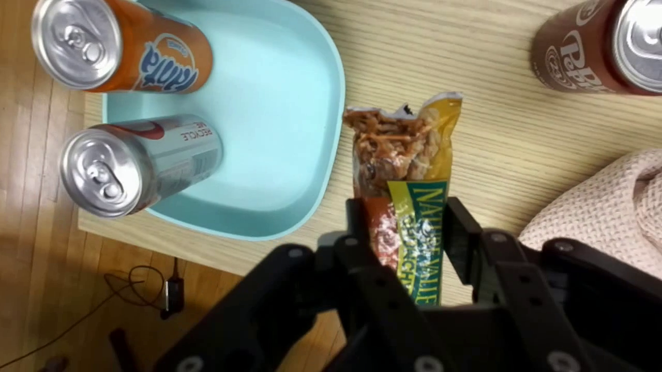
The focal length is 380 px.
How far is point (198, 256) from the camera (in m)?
0.352
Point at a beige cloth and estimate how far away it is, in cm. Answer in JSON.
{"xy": [584, 212], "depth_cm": 26.2}
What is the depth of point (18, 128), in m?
1.187
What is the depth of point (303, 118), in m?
0.307
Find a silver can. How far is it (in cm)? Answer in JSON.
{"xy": [176, 155], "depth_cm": 24.6}
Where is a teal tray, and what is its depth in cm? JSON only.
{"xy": [269, 129], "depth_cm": 31.3}
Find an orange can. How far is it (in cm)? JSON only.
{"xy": [170, 62], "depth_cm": 24.3}
